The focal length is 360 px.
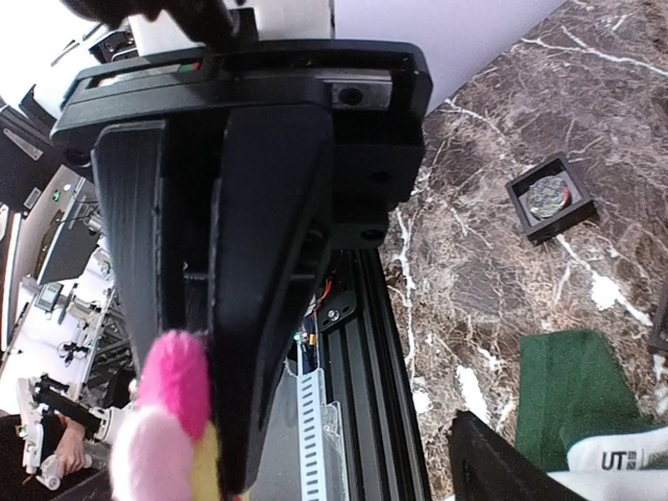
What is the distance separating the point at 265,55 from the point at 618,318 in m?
0.277

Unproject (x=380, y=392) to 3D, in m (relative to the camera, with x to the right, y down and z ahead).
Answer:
(0.056, 0.142, 0.335)

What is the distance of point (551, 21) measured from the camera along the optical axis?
38.2 cm

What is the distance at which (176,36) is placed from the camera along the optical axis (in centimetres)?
7.3

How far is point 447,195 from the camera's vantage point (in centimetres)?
40.2

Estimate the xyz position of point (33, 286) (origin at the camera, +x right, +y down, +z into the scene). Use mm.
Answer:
(-2664, 329, 2517)

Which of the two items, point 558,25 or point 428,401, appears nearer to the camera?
point 428,401

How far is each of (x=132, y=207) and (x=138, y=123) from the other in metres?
0.018

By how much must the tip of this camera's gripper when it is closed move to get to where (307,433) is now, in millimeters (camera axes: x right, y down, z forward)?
(-20, 159, 282)

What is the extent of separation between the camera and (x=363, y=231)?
11.5cm

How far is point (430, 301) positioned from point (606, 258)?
178mm

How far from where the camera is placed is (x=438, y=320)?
1.080ft

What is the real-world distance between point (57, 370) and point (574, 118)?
11.807 ft

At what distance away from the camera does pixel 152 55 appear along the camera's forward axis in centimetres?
7.6

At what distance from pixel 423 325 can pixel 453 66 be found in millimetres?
394

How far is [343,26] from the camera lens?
1.481ft

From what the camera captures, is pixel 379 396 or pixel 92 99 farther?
pixel 379 396

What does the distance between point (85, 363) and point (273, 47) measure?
3478 millimetres

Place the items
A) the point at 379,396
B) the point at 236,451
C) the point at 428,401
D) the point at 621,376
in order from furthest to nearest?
the point at 379,396 → the point at 428,401 → the point at 621,376 → the point at 236,451

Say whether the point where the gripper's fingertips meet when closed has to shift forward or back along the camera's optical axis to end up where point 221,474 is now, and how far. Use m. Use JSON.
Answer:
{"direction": "back", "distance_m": 0.033}

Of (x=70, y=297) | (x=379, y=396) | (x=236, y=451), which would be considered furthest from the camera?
(x=70, y=297)

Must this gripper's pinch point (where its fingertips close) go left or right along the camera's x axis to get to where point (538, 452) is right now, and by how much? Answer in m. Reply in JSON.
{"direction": "right", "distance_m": 0.150}

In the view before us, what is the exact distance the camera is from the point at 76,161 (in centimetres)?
7.7

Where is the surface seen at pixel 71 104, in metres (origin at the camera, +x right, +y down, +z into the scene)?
(-0.063, -0.036, 0.069)

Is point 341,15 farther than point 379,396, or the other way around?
point 341,15

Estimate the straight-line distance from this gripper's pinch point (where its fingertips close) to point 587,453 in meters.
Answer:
0.159

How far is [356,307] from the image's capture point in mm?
416
